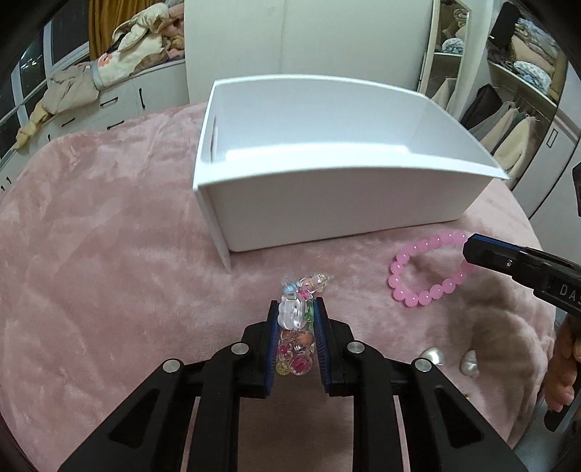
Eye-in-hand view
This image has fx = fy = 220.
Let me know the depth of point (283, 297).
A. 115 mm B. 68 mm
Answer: A
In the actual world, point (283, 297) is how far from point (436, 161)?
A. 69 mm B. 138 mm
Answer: B
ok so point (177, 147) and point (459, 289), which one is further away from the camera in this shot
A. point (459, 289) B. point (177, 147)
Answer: B
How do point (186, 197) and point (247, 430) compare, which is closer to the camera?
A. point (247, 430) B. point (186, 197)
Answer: A
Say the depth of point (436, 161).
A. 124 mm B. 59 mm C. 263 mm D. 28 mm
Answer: A
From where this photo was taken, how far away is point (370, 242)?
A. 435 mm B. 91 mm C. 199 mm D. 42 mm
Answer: C
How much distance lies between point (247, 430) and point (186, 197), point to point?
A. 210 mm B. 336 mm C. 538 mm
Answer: A
